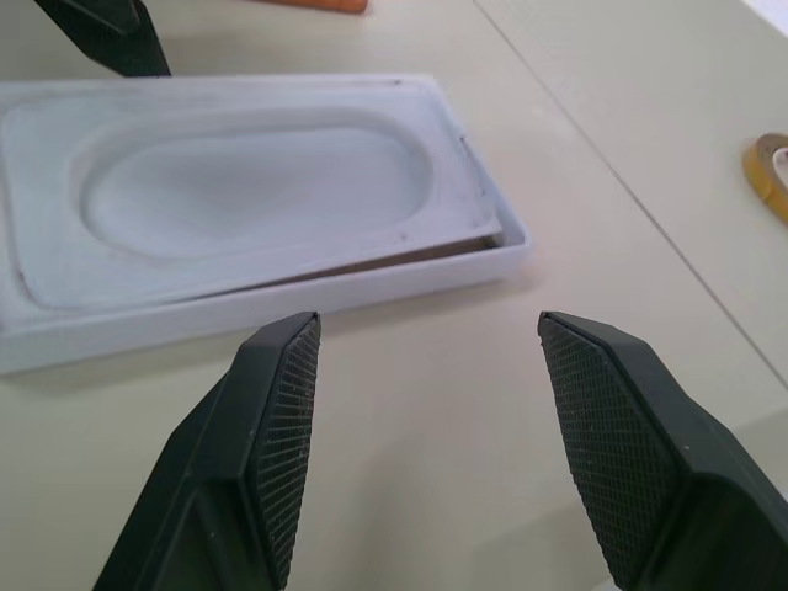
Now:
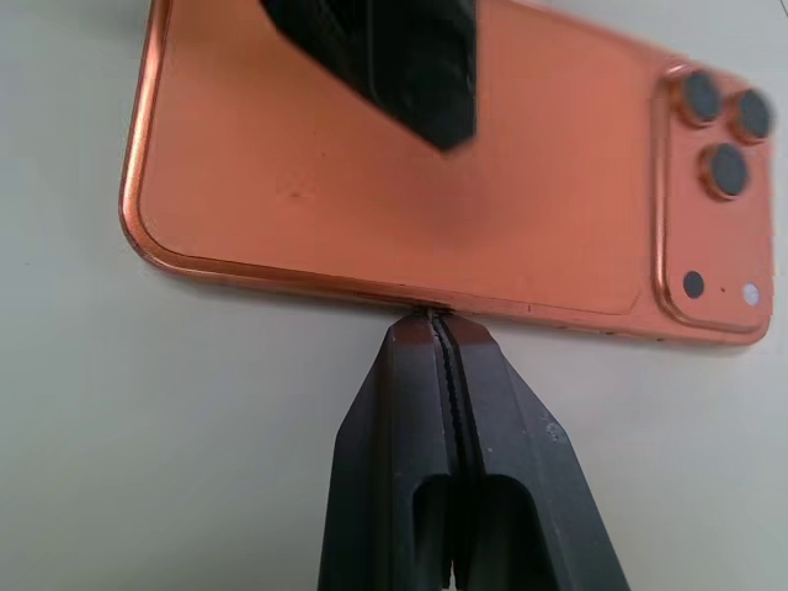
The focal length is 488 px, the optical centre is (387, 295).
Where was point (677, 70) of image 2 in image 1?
out of view
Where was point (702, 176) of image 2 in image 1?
out of view
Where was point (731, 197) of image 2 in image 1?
out of view
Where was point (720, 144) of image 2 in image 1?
out of view
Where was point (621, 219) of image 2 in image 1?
out of view
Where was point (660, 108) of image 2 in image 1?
out of view
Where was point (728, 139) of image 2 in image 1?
out of view
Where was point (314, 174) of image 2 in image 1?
out of view
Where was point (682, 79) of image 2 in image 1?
out of view
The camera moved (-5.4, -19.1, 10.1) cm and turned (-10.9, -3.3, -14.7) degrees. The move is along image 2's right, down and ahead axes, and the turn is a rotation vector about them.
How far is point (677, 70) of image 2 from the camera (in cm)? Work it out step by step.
Same point in image 1: out of view, so can't triangulate
Depth ~ 12.6 cm
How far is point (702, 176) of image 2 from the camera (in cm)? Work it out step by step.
Same point in image 1: out of view, so can't triangulate
Depth ~ 12.2 cm
